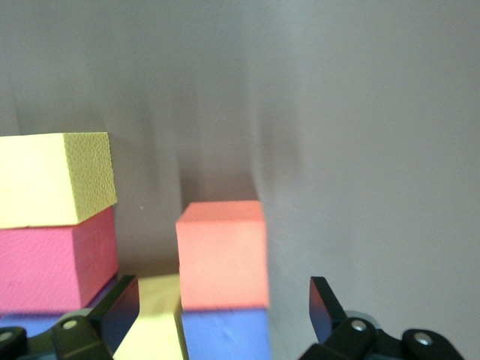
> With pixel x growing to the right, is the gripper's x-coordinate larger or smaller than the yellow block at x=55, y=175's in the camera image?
larger
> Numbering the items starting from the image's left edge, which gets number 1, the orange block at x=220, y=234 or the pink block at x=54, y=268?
the pink block
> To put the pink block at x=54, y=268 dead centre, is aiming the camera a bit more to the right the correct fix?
no
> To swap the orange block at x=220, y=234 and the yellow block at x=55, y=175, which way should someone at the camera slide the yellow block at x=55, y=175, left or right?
right
